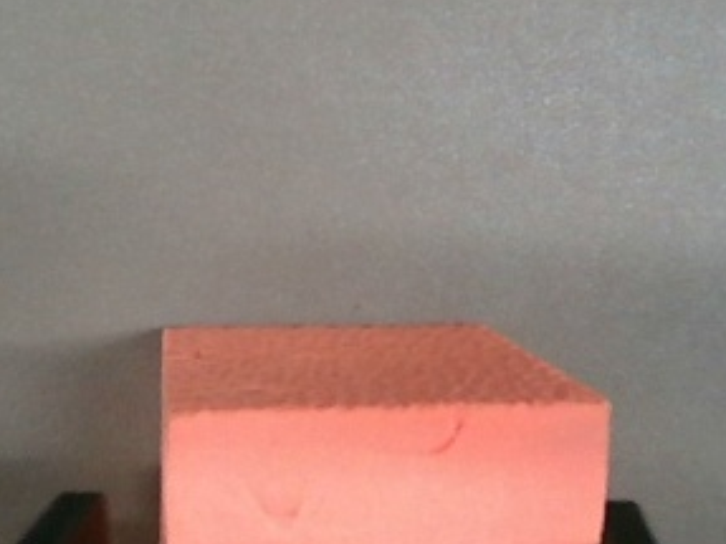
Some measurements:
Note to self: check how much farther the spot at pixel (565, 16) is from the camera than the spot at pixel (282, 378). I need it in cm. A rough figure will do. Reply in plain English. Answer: The difference in camera distance, the spot at pixel (565, 16) minus the spot at pixel (282, 378), is 4 centimeters.
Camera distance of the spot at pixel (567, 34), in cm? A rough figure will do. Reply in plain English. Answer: The camera is separated from the spot at pixel (567, 34) by 18 centimeters.
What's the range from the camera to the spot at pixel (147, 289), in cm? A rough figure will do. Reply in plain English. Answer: The spot at pixel (147, 289) appears at a camera distance of 17 centimeters.
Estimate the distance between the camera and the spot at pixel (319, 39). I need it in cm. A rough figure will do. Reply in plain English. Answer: The depth of the spot at pixel (319, 39) is 17 centimeters.
